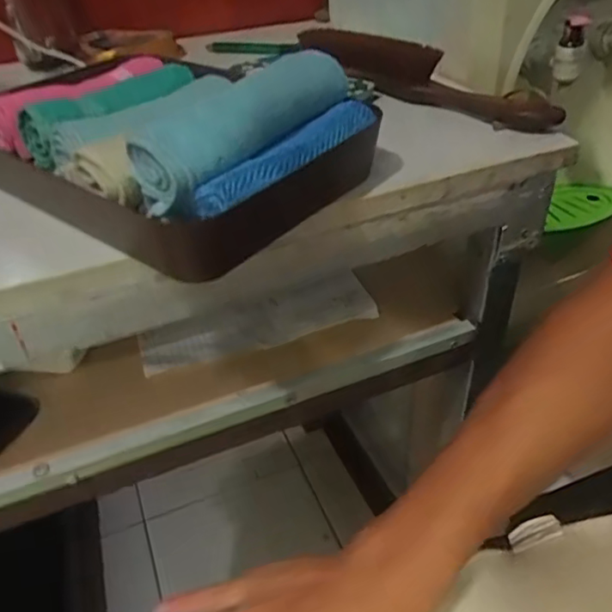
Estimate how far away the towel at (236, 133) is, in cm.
34.0
